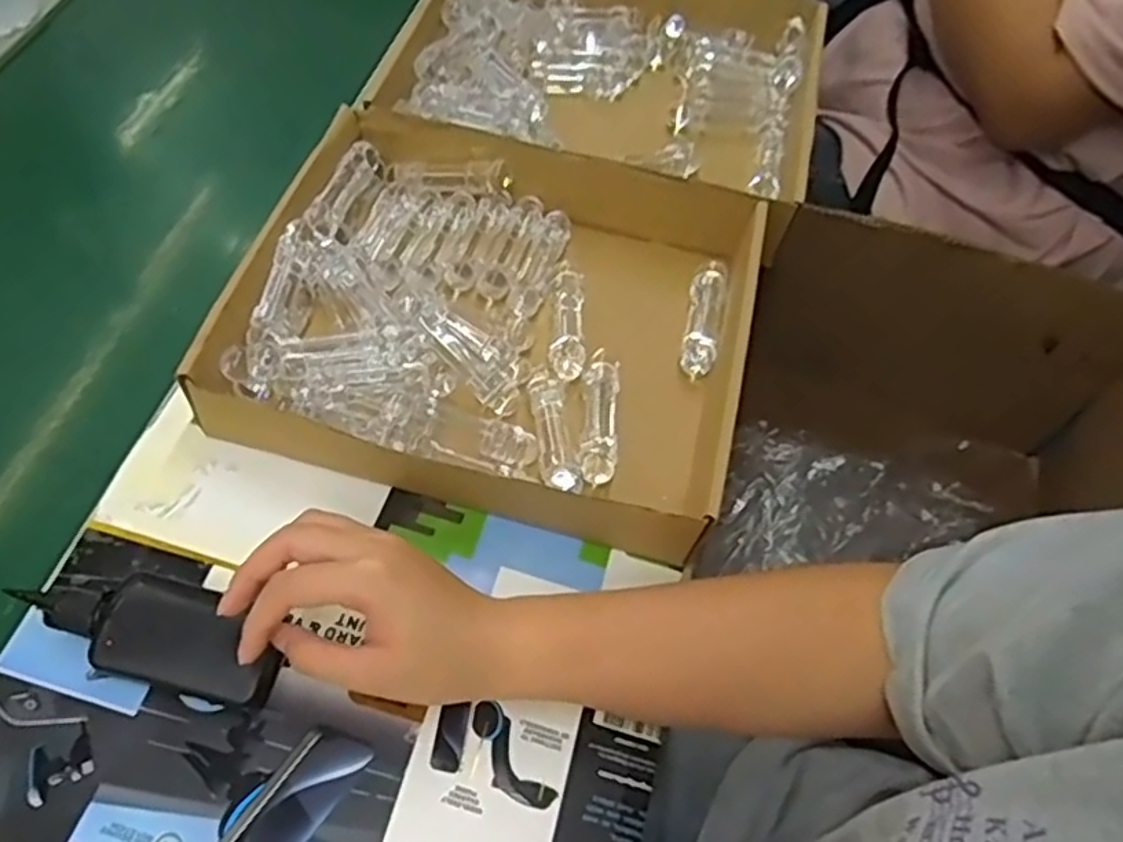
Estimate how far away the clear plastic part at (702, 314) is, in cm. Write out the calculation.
Edge pixels: (713, 261), (694, 382)
Real span ≈ 8.2 cm
Span in pixels = √((713 - 694)² + (382 - 261)²) = 122 px
Focal length ≈ 820 px
Distance = focal length · real span / span in pixels = 820 · 8.2 / 122 = 55.1 cm
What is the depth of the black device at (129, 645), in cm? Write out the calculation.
Edge pixels: (6, 590), (280, 665)
Real span ≈ 14.8 cm
Span in pixels = √((280 - 6)² + (665 - 590)²) = 284 px
Distance = focal length · real span / span in pixels = 820 · 14.8 / 284 = 42.7 cm
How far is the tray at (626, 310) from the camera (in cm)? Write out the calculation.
Edge pixels: (221, 292), (734, 438)
Real span ≈ 34.5 cm
Span in pixels = √((734 - 221)² + (438 - 292)²) = 533 px
Distance = focal length · real span / span in pixels = 820 · 34.5 / 533 = 53.1 cm
